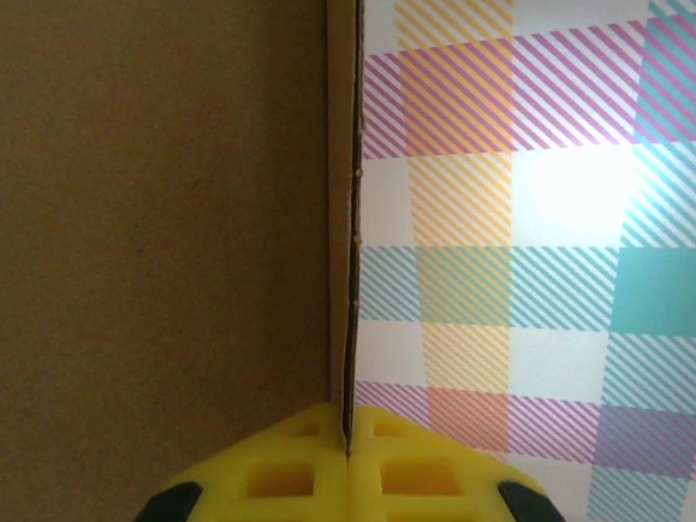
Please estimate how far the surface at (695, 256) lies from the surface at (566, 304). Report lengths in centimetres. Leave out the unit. 10.6
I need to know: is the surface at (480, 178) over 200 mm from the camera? yes
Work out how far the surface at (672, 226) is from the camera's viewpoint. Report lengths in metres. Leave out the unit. 0.381
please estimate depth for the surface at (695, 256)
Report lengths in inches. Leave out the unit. 15.2
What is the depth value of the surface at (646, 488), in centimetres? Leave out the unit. 51.2
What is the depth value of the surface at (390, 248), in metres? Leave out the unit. 0.465
